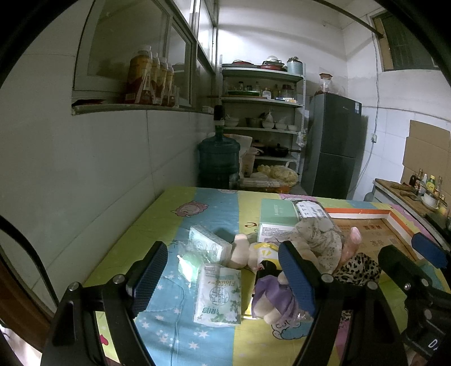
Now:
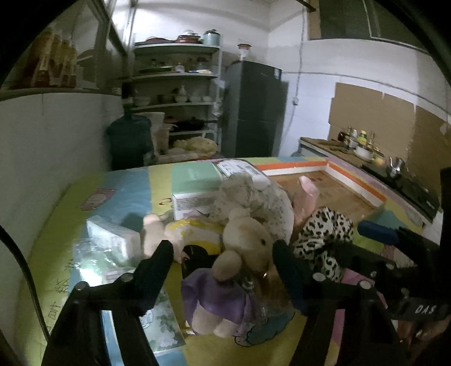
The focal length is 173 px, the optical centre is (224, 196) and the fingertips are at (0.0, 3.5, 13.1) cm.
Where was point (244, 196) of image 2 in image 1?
[310, 234]
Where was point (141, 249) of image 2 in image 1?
[230, 256]
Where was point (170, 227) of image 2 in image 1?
[254, 246]
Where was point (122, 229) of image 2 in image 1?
[219, 239]
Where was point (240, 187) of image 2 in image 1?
[308, 228]
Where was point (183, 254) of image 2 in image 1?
[260, 265]
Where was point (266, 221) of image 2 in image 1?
[321, 255]
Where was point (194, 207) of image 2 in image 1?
[274, 235]
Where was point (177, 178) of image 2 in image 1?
[265, 210]
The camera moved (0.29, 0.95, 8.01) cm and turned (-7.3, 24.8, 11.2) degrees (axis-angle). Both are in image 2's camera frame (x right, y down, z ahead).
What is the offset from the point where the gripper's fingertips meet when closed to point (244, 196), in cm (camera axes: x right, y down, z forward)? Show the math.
In image 1: (310, 234)
Lens distortion: too large to triangulate
Depth by eye: about 17.9 cm
Right of the camera = (x - centre x) * depth / focal length = (244 - 224) * 17.9 / 173 = 2.1 cm
Down from the camera = (y - centre y) * depth / focal length = (196 - 196) * 17.9 / 173 = 0.0 cm
From the fingertips = (right, down, depth) - fingertips = (2.1, 0.0, 17.9) - (0.0, 3.5, 13.1) = (2.1, -3.5, 4.8) cm
Between the fingers? no
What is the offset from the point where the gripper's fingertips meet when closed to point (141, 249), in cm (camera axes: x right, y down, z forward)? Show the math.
In image 1: (230, 256)
Lens distortion: too large to triangulate
Depth by eye: about 16.2 cm
Right of the camera: about -8.7 cm
Down from the camera: about 5.7 cm
From the fingertips = (right, down, depth) - fingertips = (-8.7, 5.7, 16.2) - (0.0, 3.5, 13.1) = (-8.7, 2.2, 3.1) cm
Between the fingers? no
